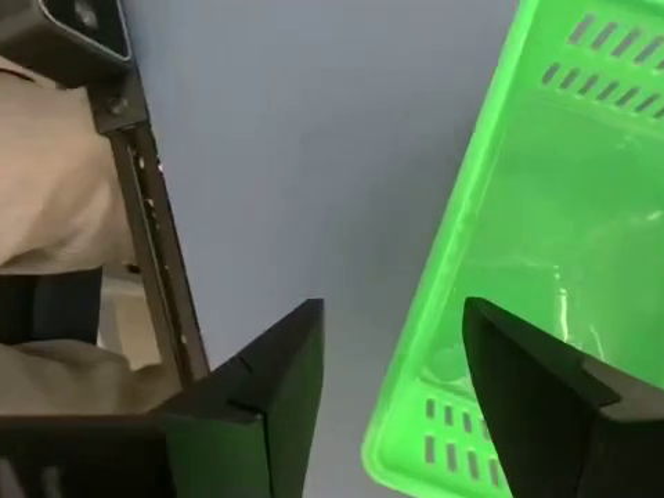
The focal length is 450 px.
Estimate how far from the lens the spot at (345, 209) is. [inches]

7.2 in

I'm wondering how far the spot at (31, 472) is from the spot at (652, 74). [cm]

17.8 cm

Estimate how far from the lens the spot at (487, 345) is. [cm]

8.8 cm

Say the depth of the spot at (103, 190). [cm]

21.3 cm

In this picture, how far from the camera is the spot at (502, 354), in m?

0.082 m

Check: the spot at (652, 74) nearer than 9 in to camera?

yes

